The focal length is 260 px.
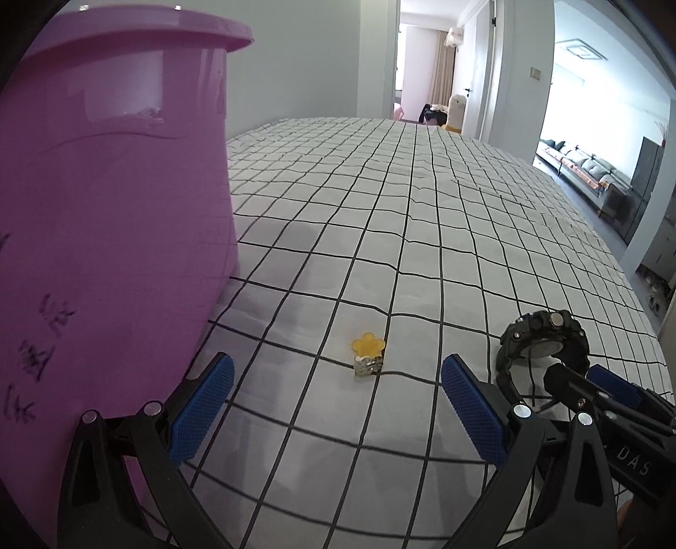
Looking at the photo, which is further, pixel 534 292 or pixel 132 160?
pixel 534 292

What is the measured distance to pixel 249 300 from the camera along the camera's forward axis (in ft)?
0.616

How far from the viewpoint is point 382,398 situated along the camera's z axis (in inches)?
5.43

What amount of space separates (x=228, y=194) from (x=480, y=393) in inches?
7.40

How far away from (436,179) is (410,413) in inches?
14.16

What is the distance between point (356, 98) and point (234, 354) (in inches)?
79.21

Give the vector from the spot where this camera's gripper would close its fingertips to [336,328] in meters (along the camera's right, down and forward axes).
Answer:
(-0.001, -0.005, 0.042)

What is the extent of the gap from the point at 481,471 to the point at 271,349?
0.150 meters

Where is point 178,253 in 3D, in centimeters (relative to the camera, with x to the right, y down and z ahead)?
(-8.4, -1.6, 11.7)

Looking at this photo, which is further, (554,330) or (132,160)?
(554,330)

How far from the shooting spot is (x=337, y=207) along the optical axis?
0.287 metres

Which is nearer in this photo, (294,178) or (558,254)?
(558,254)

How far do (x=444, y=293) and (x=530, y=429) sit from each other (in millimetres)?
153

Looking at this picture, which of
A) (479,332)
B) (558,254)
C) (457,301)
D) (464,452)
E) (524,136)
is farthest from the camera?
(524,136)

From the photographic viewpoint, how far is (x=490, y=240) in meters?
0.257

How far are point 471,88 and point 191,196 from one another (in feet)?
9.525

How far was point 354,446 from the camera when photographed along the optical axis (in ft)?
0.385

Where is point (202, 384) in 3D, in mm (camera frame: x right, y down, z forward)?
(-49, 37, 80)

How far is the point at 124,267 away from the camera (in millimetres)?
77

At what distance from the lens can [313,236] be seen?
0.807 ft

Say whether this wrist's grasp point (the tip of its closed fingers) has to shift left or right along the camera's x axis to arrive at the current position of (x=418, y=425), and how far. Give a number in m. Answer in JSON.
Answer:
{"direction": "right", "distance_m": 0.045}

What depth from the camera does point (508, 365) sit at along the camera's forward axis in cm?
12.7

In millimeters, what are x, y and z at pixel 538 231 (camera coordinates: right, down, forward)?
(290, -75, 289)

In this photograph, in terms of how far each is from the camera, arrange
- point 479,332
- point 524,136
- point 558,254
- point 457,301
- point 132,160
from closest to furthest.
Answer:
point 132,160, point 479,332, point 457,301, point 558,254, point 524,136

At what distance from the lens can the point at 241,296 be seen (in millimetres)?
191

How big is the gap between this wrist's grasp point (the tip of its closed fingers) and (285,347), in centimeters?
4.6

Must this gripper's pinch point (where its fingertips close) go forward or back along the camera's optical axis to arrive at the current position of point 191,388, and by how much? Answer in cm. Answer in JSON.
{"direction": "back", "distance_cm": 5.4}
